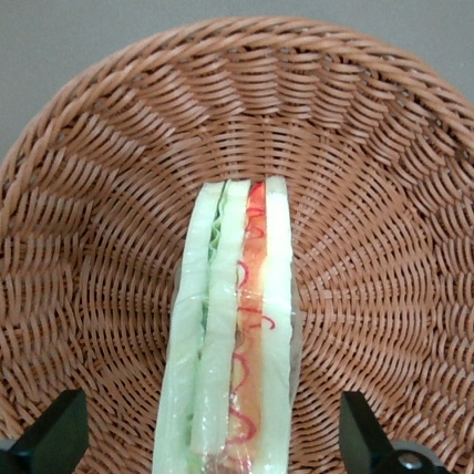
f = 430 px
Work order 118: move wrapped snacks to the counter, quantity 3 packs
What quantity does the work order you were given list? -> 3 packs
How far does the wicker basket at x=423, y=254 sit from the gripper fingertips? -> About 15.7 cm.
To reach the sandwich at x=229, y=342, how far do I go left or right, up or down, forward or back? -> 0.5 cm to the right, 1.8 cm up, 0.9 cm forward.
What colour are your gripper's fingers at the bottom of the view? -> My gripper's fingers are black.
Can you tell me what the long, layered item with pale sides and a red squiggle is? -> It is a sandwich in clear wrapping.
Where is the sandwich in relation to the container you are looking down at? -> inside the wicker basket
